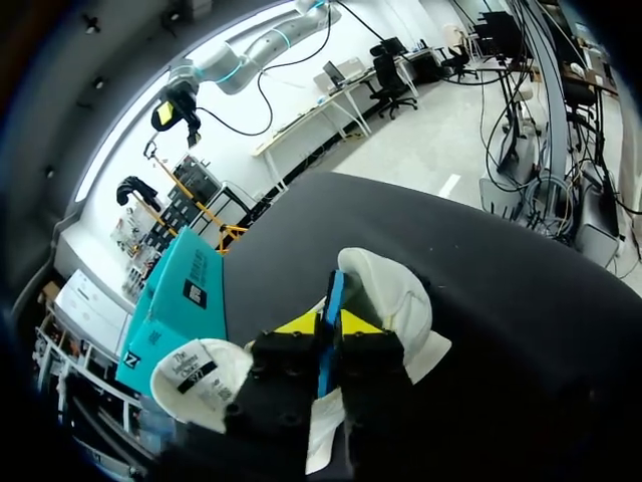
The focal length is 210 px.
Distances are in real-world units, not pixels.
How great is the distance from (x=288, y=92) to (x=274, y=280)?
3.191 meters

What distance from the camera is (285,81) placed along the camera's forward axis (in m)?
2.479

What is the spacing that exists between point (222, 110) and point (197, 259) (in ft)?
9.090

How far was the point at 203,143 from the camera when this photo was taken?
2329 millimetres

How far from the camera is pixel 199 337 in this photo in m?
0.262

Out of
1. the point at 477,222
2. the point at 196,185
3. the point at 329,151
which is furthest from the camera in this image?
the point at 329,151

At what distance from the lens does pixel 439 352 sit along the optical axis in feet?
0.465

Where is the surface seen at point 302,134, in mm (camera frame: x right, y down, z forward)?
(-395, -1525, 2956)

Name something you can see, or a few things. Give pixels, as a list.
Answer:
- insole (331, 295)

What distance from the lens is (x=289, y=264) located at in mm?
369

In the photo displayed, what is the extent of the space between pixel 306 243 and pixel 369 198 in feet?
0.455

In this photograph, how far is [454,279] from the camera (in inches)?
7.20

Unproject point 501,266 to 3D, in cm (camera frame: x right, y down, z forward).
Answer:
(17.2, 3.2, 15.6)

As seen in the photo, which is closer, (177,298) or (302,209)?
(177,298)

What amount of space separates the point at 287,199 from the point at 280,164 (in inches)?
104.80

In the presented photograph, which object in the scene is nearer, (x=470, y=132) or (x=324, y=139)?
(x=470, y=132)

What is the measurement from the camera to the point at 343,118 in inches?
123.44

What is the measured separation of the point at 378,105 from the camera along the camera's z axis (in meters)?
3.191
